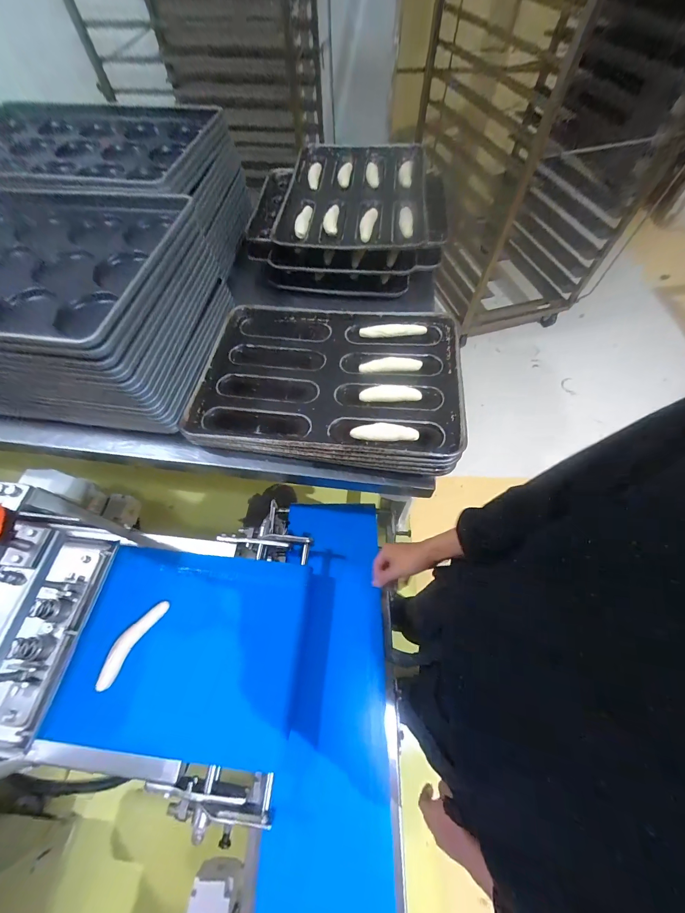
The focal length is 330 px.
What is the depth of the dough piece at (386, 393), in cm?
64.2
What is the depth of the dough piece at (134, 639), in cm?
55.7
